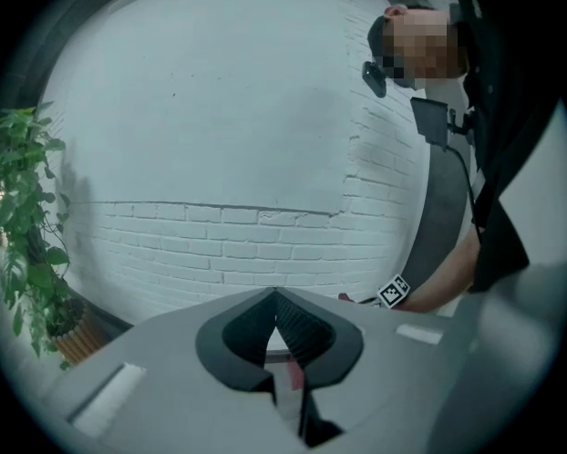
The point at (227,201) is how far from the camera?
The camera is 40.1 centimeters from the point at (227,201).
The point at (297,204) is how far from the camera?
The camera is 43.6 centimeters from the point at (297,204).
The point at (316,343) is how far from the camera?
The camera is 6.4 centimeters from the point at (316,343).
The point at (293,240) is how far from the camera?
The camera is 47.6 centimeters from the point at (293,240).
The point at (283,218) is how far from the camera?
The camera is 44.6 centimeters from the point at (283,218).
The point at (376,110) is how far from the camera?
The camera is 36.1 centimeters from the point at (376,110).
